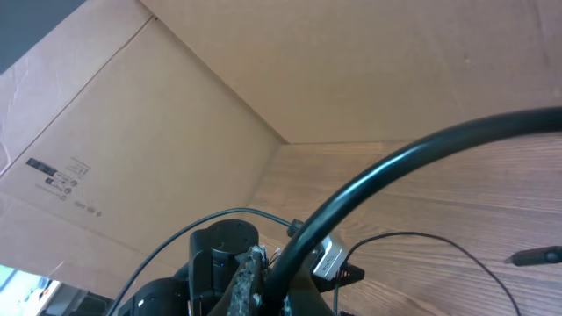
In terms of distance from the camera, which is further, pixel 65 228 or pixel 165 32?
pixel 165 32

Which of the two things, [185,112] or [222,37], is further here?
[185,112]

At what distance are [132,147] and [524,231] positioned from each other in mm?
994

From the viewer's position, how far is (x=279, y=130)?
1112 mm

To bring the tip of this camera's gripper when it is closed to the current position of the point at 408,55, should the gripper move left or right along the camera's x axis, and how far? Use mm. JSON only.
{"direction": "right", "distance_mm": 252}

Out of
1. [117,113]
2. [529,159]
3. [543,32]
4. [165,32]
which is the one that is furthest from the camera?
[165,32]

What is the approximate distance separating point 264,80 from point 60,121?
0.59 metres

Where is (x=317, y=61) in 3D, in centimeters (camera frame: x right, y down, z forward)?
(9.4, -22.7, 68.4)

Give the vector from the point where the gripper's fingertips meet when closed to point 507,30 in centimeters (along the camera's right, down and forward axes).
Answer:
(34.7, -22.6, 33.3)

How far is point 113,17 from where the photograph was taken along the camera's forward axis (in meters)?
0.87

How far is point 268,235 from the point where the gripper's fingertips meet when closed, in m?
0.88

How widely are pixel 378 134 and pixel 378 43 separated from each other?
32.0 cm

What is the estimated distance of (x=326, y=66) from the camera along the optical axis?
682 millimetres

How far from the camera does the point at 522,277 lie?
0.46 m

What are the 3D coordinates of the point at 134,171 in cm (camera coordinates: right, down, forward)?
(-45.9, 4.9, 90.6)

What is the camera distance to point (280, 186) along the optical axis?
3.461 ft

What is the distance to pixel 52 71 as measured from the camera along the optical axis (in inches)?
30.86

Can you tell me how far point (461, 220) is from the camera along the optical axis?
566 millimetres

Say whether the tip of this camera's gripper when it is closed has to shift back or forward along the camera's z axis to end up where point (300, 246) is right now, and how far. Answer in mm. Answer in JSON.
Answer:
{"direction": "back", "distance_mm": 19}

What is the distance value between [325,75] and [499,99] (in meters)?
0.36

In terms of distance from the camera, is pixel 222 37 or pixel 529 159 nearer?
pixel 529 159

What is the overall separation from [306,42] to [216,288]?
548mm

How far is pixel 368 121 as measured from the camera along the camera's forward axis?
0.79m

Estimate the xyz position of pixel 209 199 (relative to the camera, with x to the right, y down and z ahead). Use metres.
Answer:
(-0.255, 0.160, 1.055)

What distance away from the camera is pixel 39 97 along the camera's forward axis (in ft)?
2.52

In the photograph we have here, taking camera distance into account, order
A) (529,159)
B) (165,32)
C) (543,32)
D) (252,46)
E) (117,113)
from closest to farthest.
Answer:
(543,32), (529,159), (252,46), (117,113), (165,32)

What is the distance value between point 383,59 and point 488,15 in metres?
0.19
